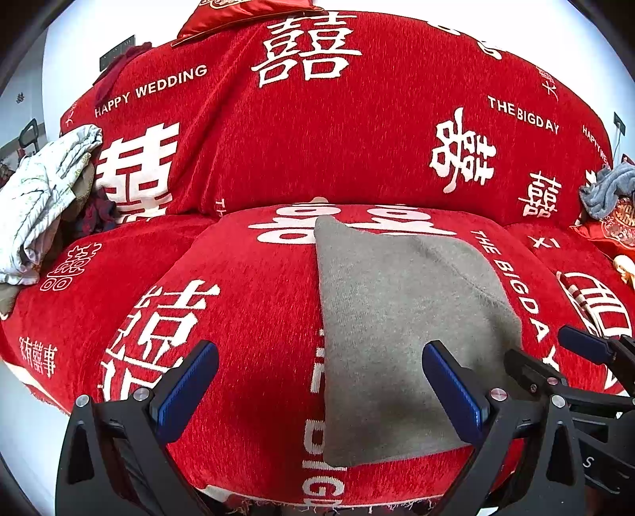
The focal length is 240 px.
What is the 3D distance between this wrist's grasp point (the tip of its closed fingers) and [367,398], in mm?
63

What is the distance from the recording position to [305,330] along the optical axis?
24.7 centimetres

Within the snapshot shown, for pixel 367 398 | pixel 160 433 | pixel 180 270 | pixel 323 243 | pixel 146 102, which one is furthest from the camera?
pixel 146 102

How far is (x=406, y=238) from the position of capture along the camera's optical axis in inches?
11.37

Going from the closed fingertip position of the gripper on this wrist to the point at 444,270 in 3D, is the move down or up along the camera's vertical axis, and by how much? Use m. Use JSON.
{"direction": "up", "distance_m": 0.036}

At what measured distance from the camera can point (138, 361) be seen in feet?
0.712

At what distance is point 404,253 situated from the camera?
0.261 metres

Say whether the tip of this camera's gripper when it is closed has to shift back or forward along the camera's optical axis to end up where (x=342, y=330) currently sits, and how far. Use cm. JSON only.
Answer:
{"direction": "forward", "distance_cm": 5.7}

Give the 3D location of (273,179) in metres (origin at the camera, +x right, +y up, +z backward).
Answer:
(-0.103, 0.203, -0.512)

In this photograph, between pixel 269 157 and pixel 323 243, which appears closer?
pixel 323 243

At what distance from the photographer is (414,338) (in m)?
0.174

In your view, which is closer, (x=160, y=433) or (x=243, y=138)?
(x=160, y=433)

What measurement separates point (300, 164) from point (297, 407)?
45.8cm

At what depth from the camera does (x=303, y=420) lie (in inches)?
7.19

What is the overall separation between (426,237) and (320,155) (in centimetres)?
30.1

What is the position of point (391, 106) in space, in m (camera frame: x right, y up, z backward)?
(0.153, 0.350, -0.423)

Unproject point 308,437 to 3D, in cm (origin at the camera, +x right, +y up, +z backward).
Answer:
(-1.0, -14.1, -17.4)

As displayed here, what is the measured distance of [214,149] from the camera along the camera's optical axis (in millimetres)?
503

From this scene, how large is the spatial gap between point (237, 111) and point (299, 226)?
33.0 centimetres

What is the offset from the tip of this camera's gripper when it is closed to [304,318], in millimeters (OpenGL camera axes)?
(-16, -17, -127)

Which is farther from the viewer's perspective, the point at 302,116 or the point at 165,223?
the point at 165,223

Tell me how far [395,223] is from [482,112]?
401 mm

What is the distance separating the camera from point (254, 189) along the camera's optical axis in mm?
532

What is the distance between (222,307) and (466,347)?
0.852 feet

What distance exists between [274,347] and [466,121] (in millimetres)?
606

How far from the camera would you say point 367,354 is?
0.549ft

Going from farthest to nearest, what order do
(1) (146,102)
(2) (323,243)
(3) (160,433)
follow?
(1) (146,102), (2) (323,243), (3) (160,433)
